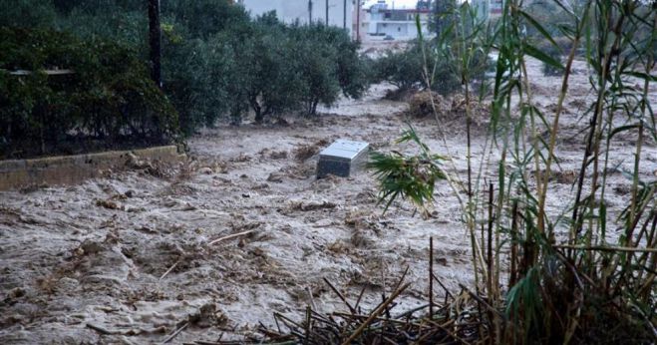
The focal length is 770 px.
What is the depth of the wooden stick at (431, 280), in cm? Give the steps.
Opposite edges: (430, 236), (430, 315)
Physical size ~ 36.4 cm
Apparent size = 315 - 236 = 79 px
Distance from the camera = focal length * physical size / apparent size = 770 * 36.4 / 79 = 354.8 cm
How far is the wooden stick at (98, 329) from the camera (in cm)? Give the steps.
Opposite edges: (85, 324), (114, 334)
Physical size ~ 18.5 cm
Apparent size = sqrt((114 - 85)**2 + (334 - 324)**2) = 31 px
Distance from the camera = focal length * physical size / apparent size = 770 * 18.5 / 31 = 459.5 cm
